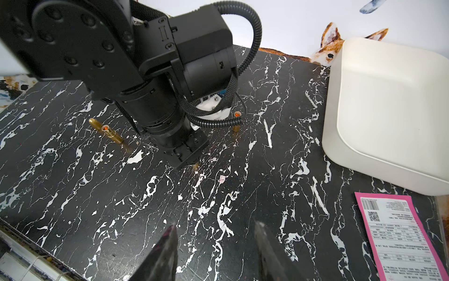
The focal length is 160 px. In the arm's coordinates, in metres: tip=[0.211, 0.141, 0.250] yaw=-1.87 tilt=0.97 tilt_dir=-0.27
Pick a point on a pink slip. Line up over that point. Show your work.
Pink slip: at (398, 233)
Going straight down, the gripper lands at: (223, 235)
Offset right in the image ≈ 0.333 m
Offset up in the image ≈ 0.006 m
Image right, in the arm's axes = (cos(yaw), sin(yaw)) = (cos(-1.87), sin(-1.87)) = (-0.295, -0.956)
Image up, in the arm's axes = (-sin(yaw), cos(yaw)) = (0.956, -0.295)
Move = offset right · image right + offset up · image up = 0.333 · (-0.295, -0.956) + 0.006 · (0.956, -0.295) = (-0.092, -0.320) m
New position = tip + move = (0.211, 0.141) + (-0.092, -0.320) = (0.119, -0.179) m
Distance to move = √((-0.092)² + (-0.320)²) = 0.333 m
Lined up already (within 0.02 m)? 0.333 ≥ 0.02, so no
